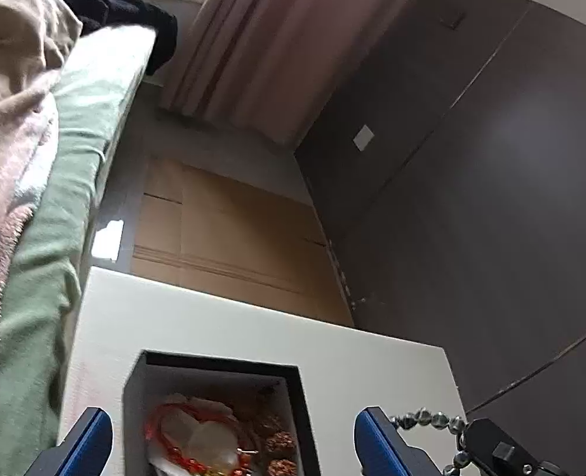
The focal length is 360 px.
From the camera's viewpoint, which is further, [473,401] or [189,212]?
[189,212]

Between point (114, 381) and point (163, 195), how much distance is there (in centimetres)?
94.1

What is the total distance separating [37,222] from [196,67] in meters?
1.249

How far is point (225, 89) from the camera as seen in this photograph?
4.624 feet

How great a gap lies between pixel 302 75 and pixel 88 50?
1.006 m

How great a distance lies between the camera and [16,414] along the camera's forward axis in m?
0.152

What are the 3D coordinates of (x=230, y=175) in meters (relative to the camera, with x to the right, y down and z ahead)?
(-0.229, -0.242, 1.349)

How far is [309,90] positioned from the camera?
1.490 m

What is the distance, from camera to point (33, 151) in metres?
0.289

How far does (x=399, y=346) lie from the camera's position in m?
0.399

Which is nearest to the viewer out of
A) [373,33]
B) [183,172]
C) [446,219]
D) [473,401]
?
[473,401]

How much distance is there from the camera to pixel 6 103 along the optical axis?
264 millimetres

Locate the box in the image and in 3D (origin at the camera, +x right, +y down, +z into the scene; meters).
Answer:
(222, 458), at (-0.038, 0.126, 0.178)

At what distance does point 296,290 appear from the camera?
3.550ft

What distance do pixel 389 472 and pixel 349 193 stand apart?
127.7 centimetres

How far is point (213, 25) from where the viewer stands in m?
1.197

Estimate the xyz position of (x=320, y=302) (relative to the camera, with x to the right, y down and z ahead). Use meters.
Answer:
(0.085, 0.196, 1.099)

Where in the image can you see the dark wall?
(522, 140)

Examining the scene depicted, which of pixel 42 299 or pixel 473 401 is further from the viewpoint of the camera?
pixel 473 401
